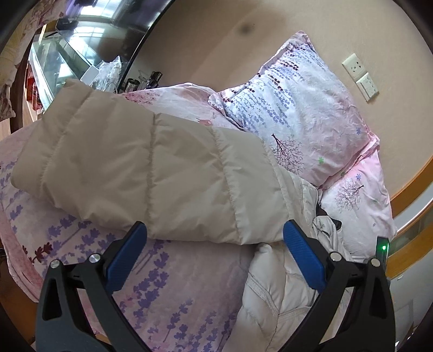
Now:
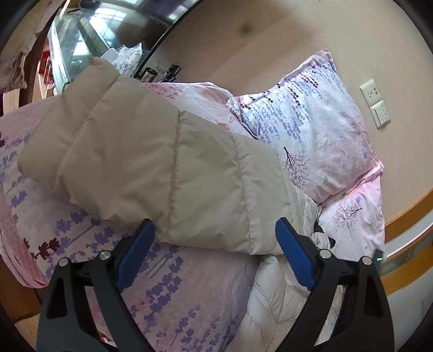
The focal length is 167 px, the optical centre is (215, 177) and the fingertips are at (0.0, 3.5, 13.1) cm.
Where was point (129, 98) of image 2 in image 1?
[101, 110]
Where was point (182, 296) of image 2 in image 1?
[171, 291]
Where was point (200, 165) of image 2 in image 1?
[177, 161]
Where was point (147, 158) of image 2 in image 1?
[121, 161]
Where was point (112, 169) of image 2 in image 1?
[88, 174]
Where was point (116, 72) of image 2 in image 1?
[89, 88]
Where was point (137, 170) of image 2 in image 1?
[111, 172]
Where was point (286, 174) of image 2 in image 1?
[274, 160]
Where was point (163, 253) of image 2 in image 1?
[147, 250]
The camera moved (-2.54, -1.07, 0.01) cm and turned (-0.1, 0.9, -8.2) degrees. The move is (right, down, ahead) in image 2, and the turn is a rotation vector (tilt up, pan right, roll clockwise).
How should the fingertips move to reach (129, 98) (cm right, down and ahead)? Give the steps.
Same point in image 1: (101, 110)
Lens distortion: too large to triangulate
Depth ≈ 12.1 cm
Right of the camera ≈ -7.6 cm
Down from the camera ≈ -6.9 cm
Offset = (right, down, depth) − fingertips = (-7.6, -6.9, 12.1) − (0.0, 3.5, 13.1) = (-7.6, -10.4, -1.0) cm
If I closed now, would that point be between the fingertips? no
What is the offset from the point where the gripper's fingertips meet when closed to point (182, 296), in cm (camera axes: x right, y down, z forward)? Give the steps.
Same point in image 1: (171, 291)
Lens distortion: too large to triangulate
Depth ≈ 11.6 cm
Right of the camera ≈ -2.9 cm
Down from the camera ≈ 10.3 cm
Offset = (right, down, depth) − fingertips = (-2.9, 10.3, 11.6) − (0.0, 3.5, 13.1) = (-2.9, 6.8, -1.5) cm
If I closed now, would that point be between the fingertips? no
